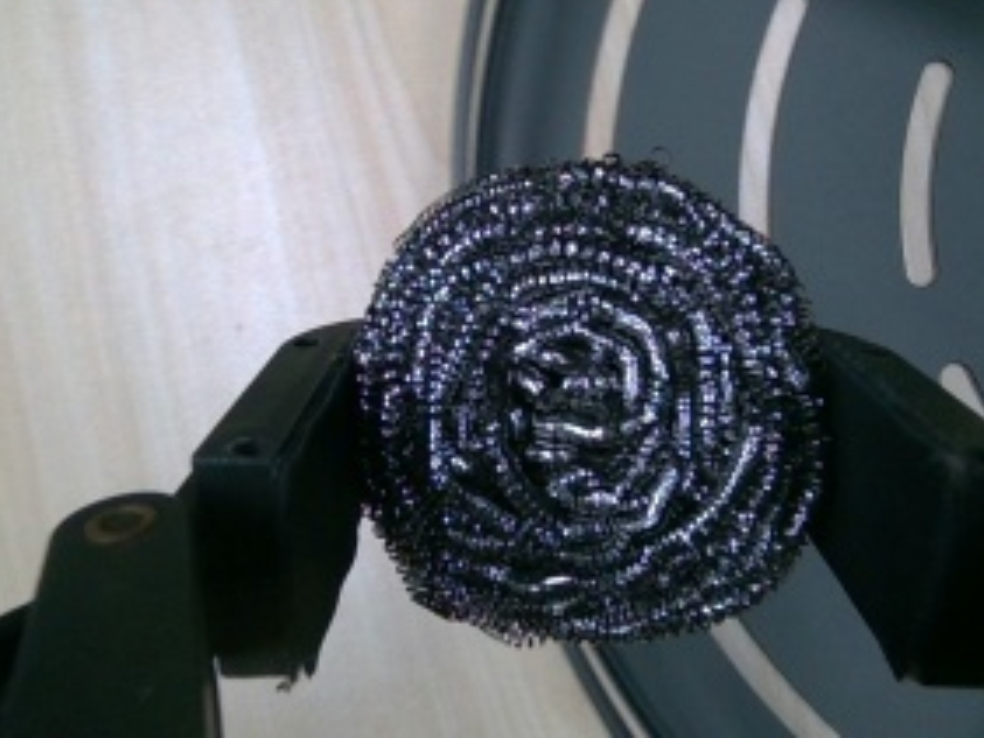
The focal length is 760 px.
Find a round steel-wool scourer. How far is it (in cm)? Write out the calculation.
Pixel: (583, 344)
Edge pixels: (569, 166), (611, 639)
Span in pixels = sqrt((611 - 569)^2 + (639 - 166)^2) = 475 px
Physical span ≈ 5.3 cm
Distance from the camera = focal length * physical span / span in pixels = 760 * 5.3 / 475 = 8.5 cm
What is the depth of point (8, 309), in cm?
20.9
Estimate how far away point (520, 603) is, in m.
0.08
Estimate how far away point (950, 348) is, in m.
0.19
